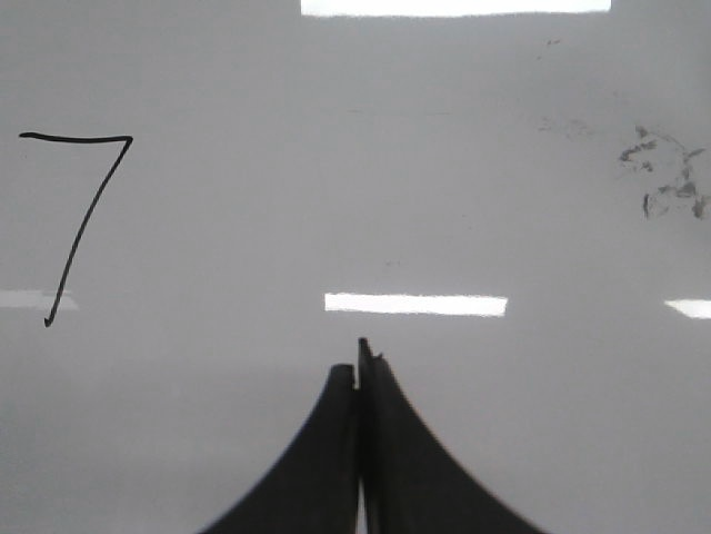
Measured from the camera, the spot at pixel (x=702, y=345) is 32.1 cm away.
The camera is separated from the spot at pixel (x=347, y=294) by 33.9 cm.
Straight-line distance, the spot at pixel (x=478, y=446) to the spot at pixel (x=347, y=294): 11.9 cm.
Along the camera's viewing axis, the spot at pixel (x=268, y=456) is 32.7 cm out.
The straight-line distance between the spot at pixel (x=263, y=159) and the spot at pixel (x=268, y=456) is 18.3 cm.
